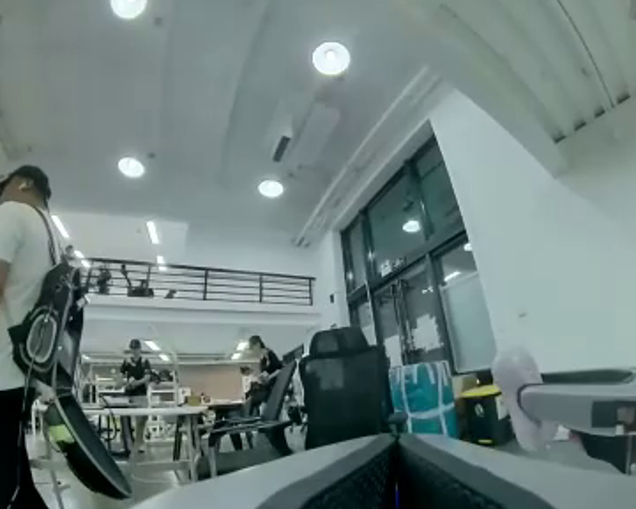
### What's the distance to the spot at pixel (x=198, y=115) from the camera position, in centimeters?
About 459.2 cm

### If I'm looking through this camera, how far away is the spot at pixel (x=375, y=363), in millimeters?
About 1330 mm

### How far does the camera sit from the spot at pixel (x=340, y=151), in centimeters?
About 534.5 cm

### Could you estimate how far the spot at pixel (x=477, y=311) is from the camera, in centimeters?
About 283.7 cm

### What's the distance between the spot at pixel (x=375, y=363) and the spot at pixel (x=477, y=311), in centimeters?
About 224.7 cm

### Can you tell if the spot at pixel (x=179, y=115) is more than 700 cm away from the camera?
Nope

